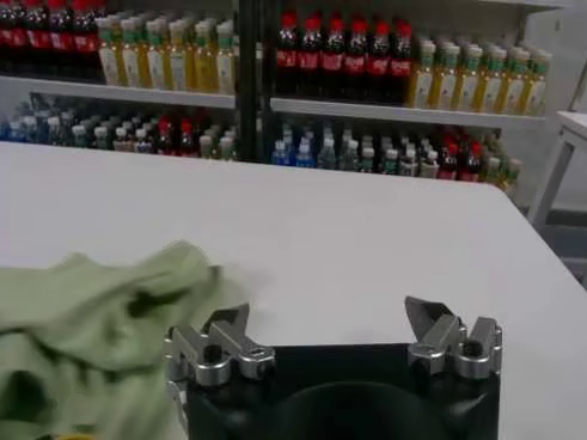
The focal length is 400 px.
far object the spot at <222, 190> vs the spot at <71, 292>	The spot at <222, 190>
estimated depth of the spot at <485, 187>	60.1cm
farther from camera (the spot at <534, 341> vs the spot at <438, 244>)	The spot at <438, 244>
camera-to-spot at <338, 60> distance	122.2cm
the spot at <350, 169> depth estimate	136.7cm
